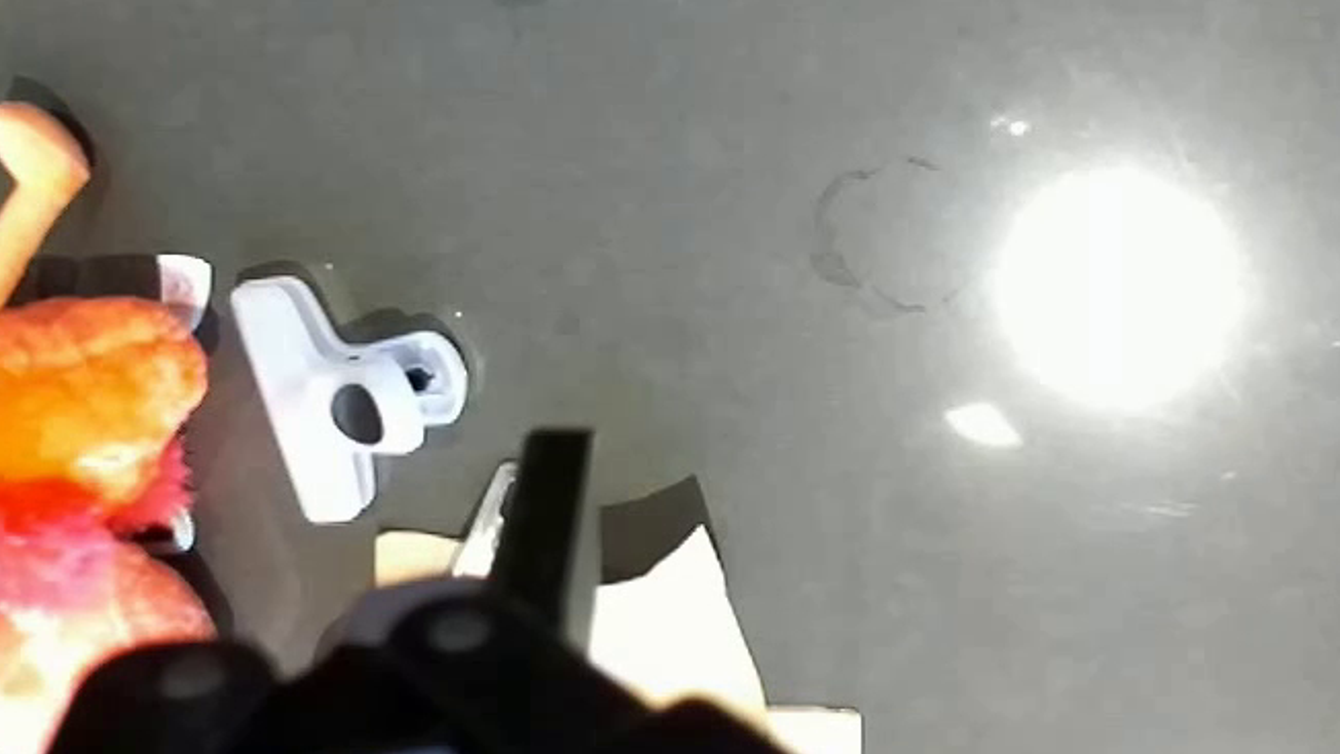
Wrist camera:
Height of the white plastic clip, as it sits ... 4.5 centimetres
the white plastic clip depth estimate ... 49.0 centimetres
